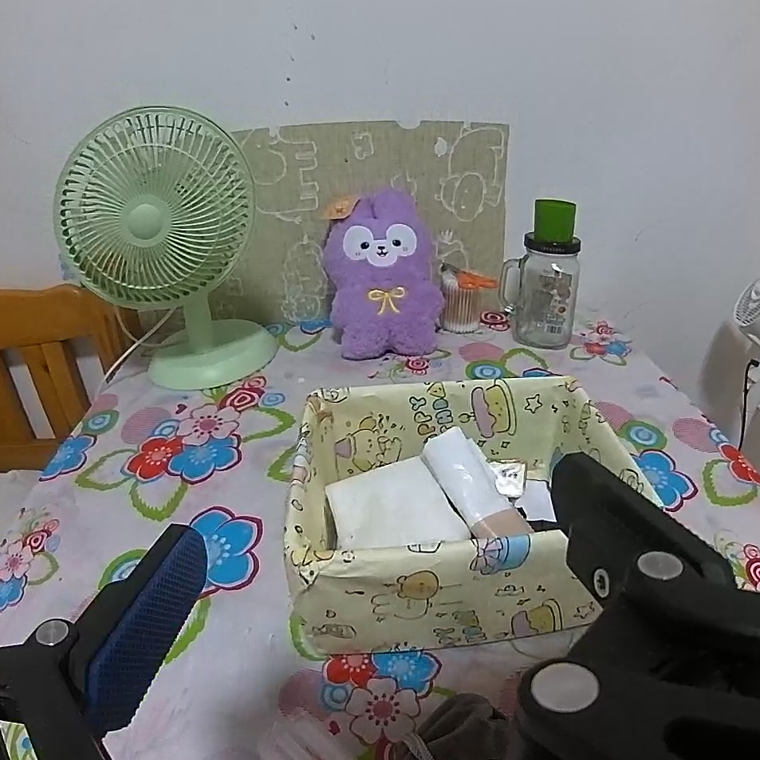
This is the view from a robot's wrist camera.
The purple plush toy located at (377,257) lies at a distance from the pale yellow fabric storage box located at (452,592) of about forty-four centimetres.
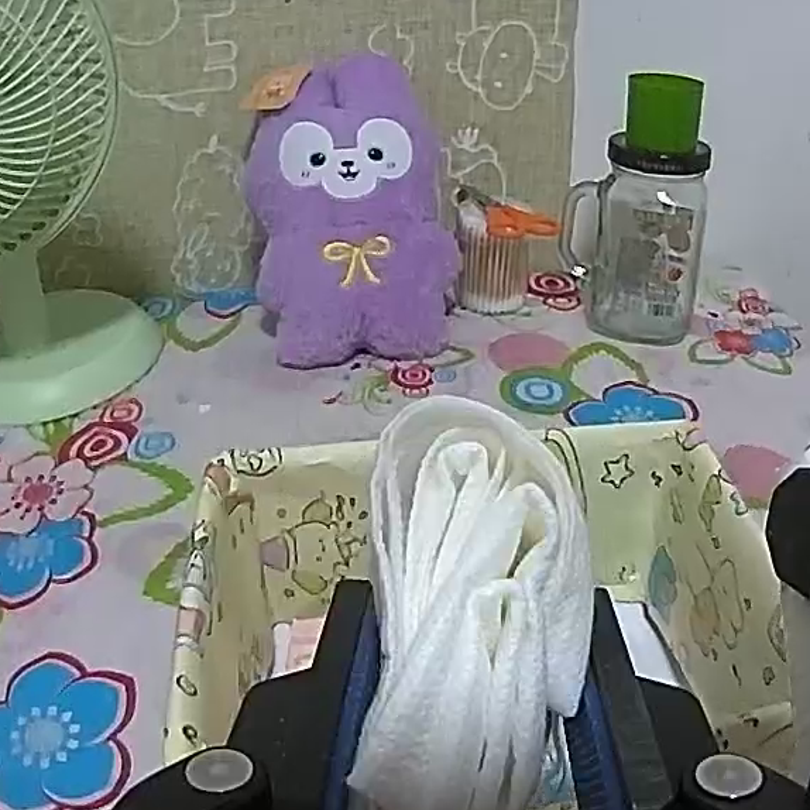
The purple plush toy located at (340,182) lies at a distance from the green lid located at (662,99) of about twenty-two centimetres.
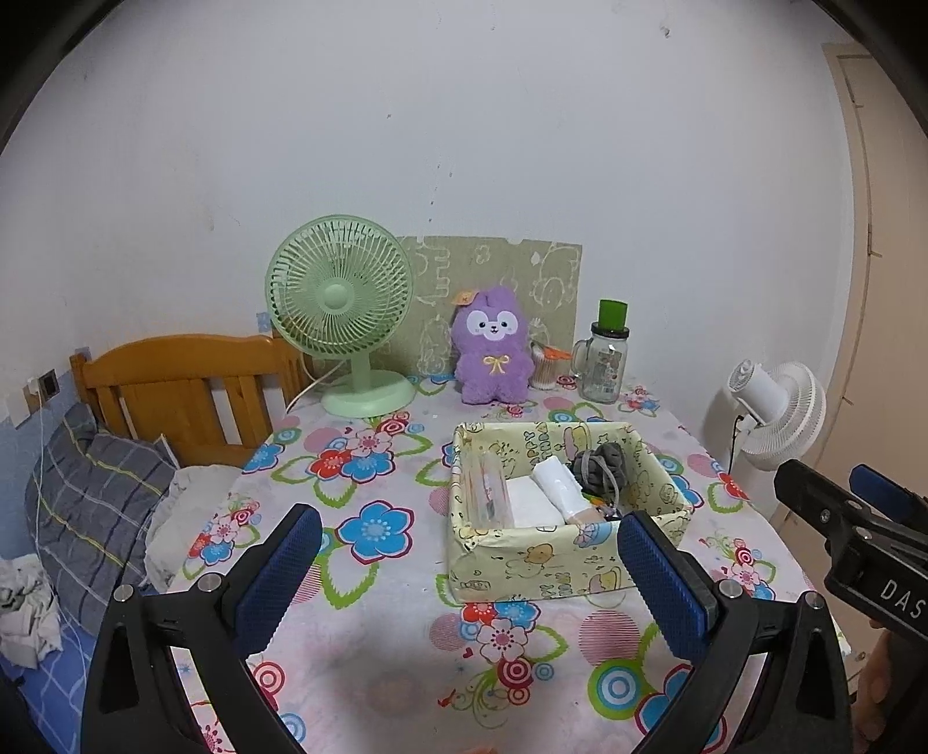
The purple plush toy located at (488,328) lies at a distance from the wooden headboard located at (162,378) of about eighty-two centimetres.
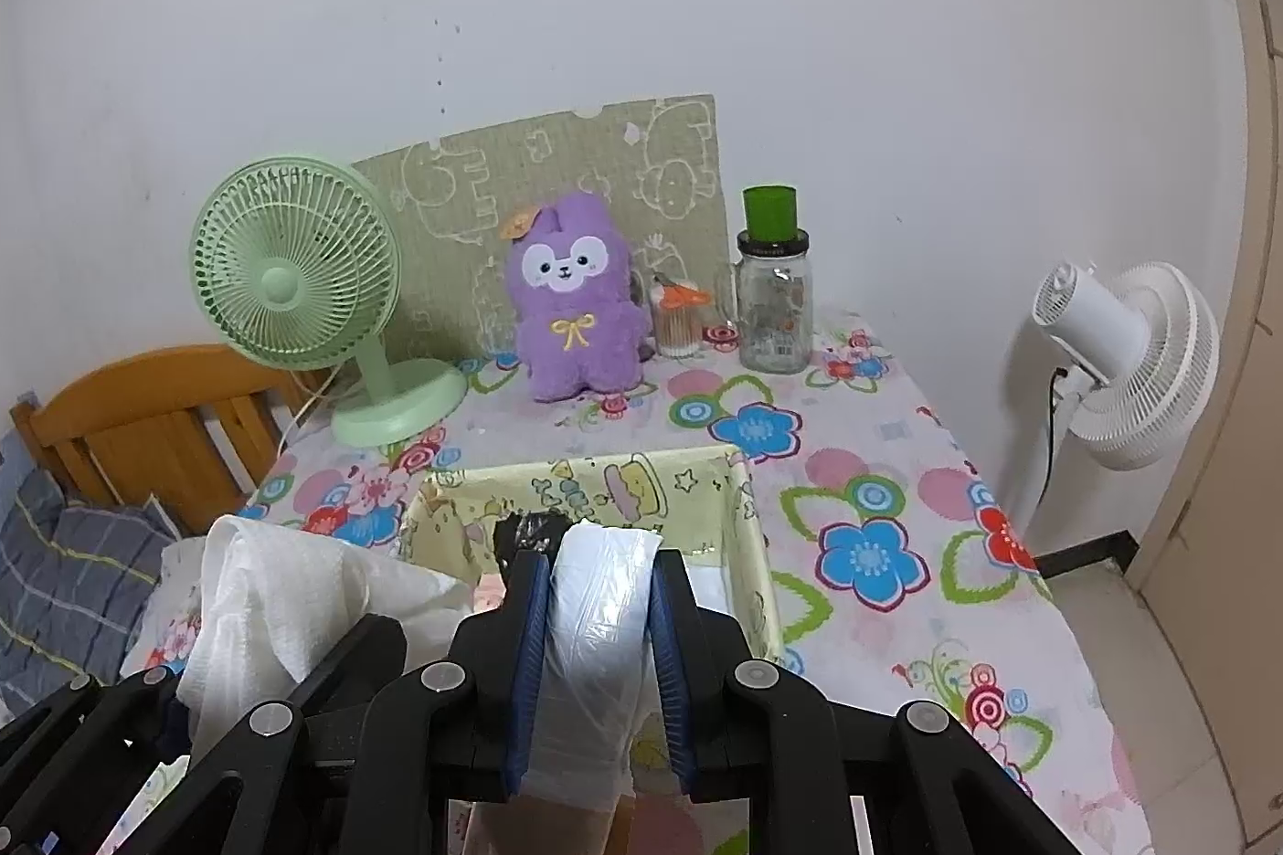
The white cloth located at (282,594) lies at a distance from the purple plush animal located at (582,331) of about forty-seven centimetres.
